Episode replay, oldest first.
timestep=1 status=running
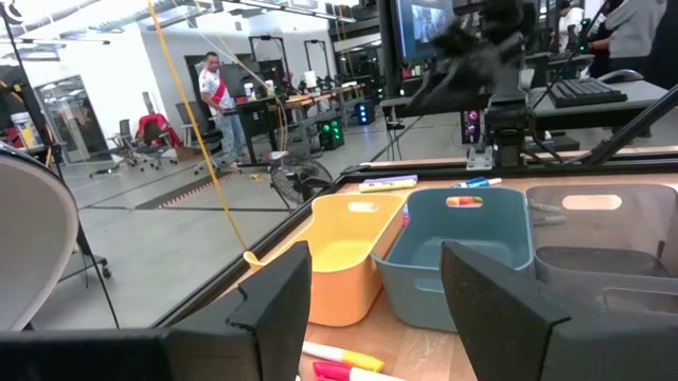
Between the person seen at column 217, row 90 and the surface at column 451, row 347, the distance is 402cm.
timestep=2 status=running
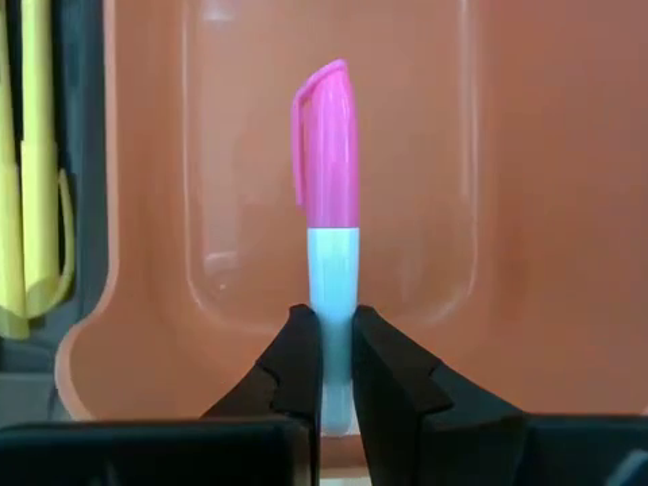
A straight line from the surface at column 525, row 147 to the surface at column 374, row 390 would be 12cm long.
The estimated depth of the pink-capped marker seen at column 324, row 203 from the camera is 9cm.
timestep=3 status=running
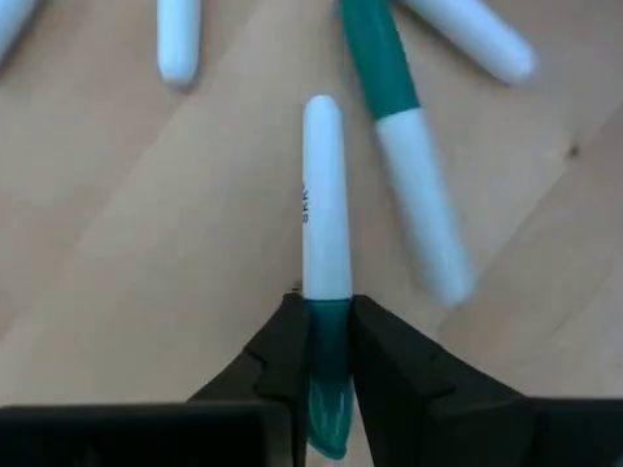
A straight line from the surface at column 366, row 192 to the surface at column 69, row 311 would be 9cm long.
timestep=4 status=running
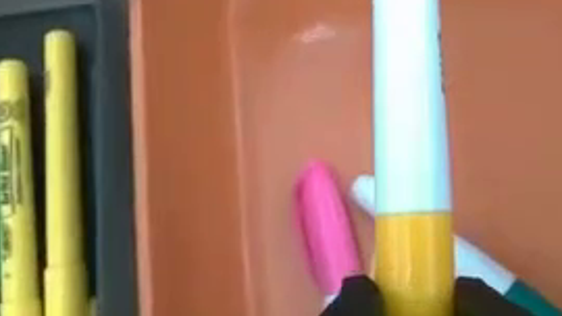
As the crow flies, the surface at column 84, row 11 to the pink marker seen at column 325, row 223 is 11cm.
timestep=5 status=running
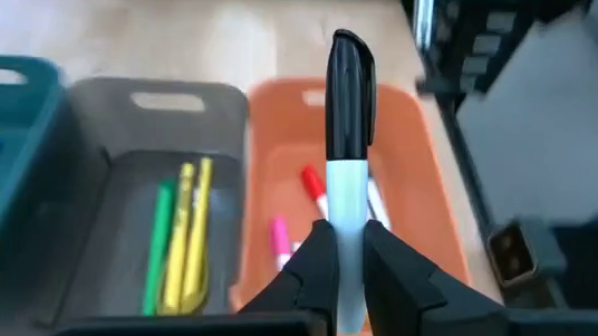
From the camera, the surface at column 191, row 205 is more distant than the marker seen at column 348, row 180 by 21cm.
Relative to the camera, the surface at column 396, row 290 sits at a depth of 7cm.
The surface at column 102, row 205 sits 31cm from the camera.
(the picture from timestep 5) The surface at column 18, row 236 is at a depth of 24cm.
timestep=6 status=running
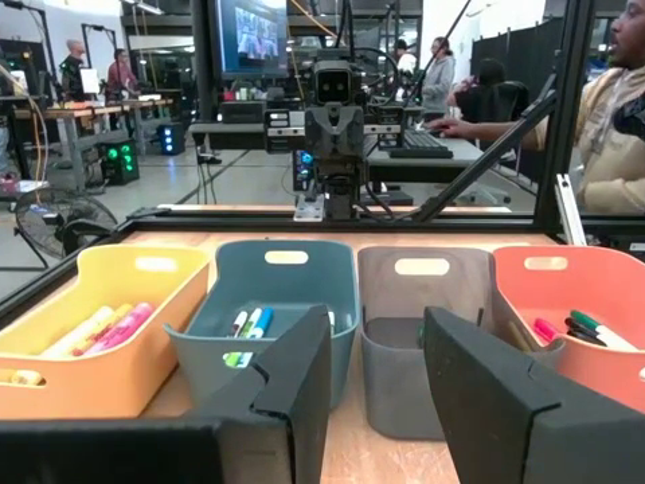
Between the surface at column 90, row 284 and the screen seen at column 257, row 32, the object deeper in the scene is the screen seen at column 257, row 32.
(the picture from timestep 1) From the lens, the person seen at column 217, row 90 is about 382cm away.
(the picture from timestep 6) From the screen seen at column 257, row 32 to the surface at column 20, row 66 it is 309cm.
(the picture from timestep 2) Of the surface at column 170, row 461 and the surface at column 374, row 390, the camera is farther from the surface at column 374, row 390.
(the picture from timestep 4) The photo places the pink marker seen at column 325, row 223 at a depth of 19cm.
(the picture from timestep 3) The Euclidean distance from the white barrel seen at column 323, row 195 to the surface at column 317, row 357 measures 4cm.
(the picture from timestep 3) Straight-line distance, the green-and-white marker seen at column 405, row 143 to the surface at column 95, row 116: 8cm.
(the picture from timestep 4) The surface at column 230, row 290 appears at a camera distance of 19cm.
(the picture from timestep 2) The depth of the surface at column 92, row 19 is 16cm.
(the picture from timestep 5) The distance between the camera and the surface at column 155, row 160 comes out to 35cm.
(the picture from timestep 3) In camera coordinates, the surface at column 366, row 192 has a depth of 11cm.
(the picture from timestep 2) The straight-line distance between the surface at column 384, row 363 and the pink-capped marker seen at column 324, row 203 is 4cm.
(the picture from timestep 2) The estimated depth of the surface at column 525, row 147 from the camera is 16cm.
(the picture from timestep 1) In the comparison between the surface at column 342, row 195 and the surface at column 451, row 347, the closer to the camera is the surface at column 451, row 347.
